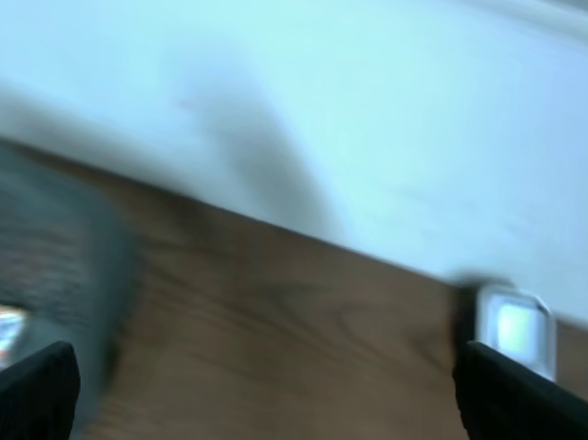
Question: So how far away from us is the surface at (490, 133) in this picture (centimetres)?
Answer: The camera is 39.0 cm from the surface at (490, 133).

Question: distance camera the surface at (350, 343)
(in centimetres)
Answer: That's 52.2 cm.

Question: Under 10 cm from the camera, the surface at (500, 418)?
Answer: Yes

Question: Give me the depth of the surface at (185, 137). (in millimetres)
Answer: The surface at (185, 137) sits about 487 mm away.

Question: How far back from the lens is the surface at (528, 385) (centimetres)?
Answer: Estimated at 7.4 cm.

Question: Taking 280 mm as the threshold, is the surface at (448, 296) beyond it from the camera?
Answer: Yes

